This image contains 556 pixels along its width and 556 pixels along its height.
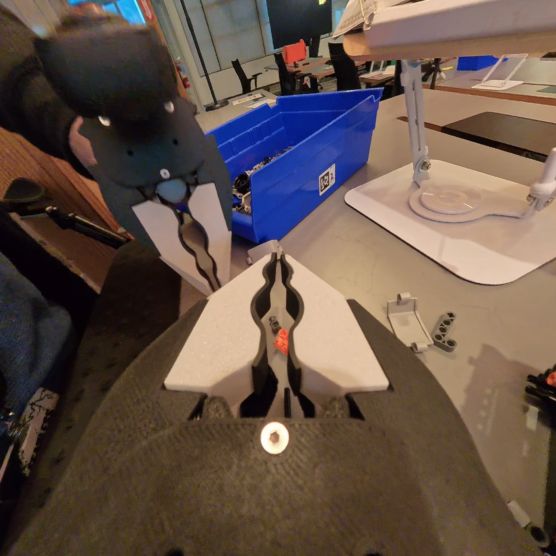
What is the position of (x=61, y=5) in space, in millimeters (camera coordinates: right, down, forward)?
(-3068, -3855, 3306)

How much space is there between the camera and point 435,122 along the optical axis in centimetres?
47.2

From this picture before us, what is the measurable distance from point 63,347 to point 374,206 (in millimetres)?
385

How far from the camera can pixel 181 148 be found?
0.553 feet

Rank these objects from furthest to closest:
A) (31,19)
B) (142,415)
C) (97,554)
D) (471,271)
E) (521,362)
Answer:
(31,19), (471,271), (521,362), (142,415), (97,554)

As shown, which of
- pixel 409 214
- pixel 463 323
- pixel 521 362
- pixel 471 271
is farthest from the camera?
pixel 409 214

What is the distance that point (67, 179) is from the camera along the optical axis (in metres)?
0.50

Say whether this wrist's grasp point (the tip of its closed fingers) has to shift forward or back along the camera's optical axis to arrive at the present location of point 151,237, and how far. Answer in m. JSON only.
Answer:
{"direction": "forward", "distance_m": 0.029}

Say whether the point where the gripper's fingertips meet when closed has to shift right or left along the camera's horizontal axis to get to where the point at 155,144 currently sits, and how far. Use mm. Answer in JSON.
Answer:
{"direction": "left", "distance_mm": 86}

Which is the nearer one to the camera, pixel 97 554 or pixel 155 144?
pixel 97 554

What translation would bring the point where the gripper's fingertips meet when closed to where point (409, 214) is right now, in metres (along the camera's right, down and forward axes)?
(0.162, -0.064, 0.137)

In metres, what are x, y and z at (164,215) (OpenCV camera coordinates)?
(-0.088, -0.048, 0.180)

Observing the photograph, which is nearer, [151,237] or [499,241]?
[151,237]

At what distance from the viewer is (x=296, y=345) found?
0.247 ft

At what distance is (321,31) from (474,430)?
668.9cm

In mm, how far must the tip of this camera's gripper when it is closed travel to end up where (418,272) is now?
161

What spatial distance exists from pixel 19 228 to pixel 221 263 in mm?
277

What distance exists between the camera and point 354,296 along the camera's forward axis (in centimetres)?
22.9

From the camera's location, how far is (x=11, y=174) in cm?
46.7

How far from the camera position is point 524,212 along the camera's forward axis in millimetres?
242

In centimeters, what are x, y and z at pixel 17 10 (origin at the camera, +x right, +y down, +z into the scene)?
(-285.4, -293.0, 255.9)

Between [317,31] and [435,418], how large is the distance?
21.884 ft

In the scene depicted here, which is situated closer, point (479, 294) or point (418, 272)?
point (479, 294)

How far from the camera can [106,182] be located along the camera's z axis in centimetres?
16.1

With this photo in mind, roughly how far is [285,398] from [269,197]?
7.73 inches

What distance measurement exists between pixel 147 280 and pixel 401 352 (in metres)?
0.29

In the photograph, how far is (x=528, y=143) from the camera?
1.134 feet
